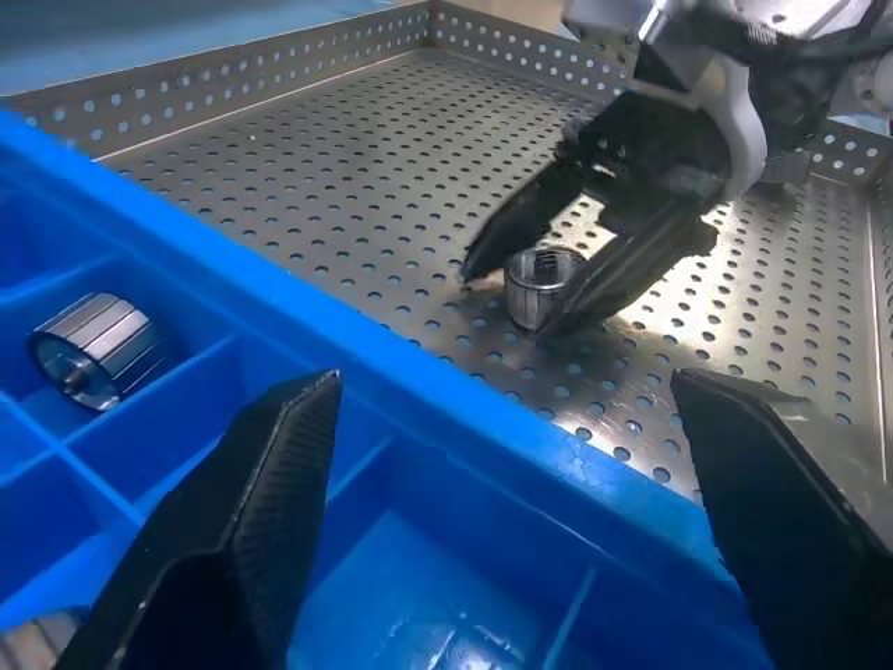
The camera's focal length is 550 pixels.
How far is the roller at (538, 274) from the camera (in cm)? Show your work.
Actual size ≈ 3.6 cm
Opposite edges: (512, 318), (555, 248)
Size in the image = √((555 − 512)² + (318 − 248)²) = 82 px
Distance = focal length × actual size ÷ size in the image = 550 × 3.6 ÷ 82 = 24.1 cm
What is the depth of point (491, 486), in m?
0.14
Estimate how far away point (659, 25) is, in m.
0.19
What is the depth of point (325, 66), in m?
0.44
